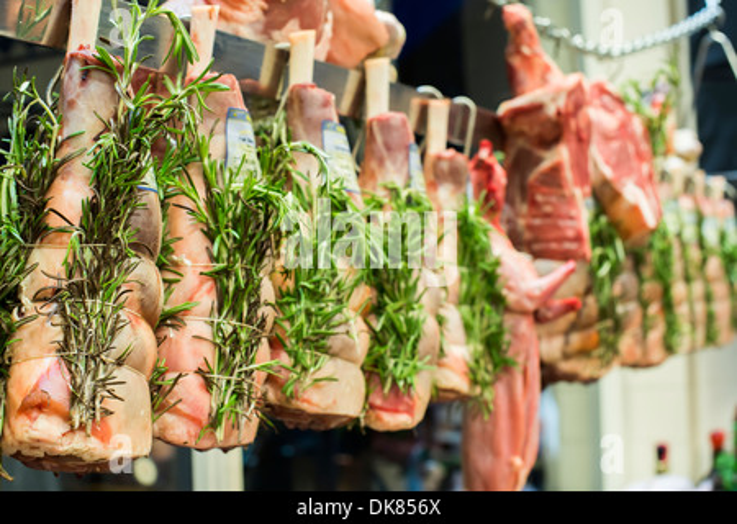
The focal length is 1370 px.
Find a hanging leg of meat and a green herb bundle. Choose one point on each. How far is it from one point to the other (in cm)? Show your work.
Hanging leg of meat: at (197, 321), depth ≈ 128.2 cm
Green herb bundle: at (235, 274), depth ≈ 130.5 cm
Offset in the image plane ≈ 5.5 cm
Depth offset = 130.5 - 128.2 = 2.3 cm
Distance = √(offset in the image plane² + depth offset²) = √(5.5² + 2.3²) = 6.0 cm
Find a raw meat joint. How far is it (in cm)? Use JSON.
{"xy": [331, 287], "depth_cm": 139.5}
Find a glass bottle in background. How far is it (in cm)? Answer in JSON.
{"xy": [716, 464], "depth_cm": 272.3}
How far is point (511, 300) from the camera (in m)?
1.70
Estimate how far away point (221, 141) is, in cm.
136.0
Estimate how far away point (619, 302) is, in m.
2.04
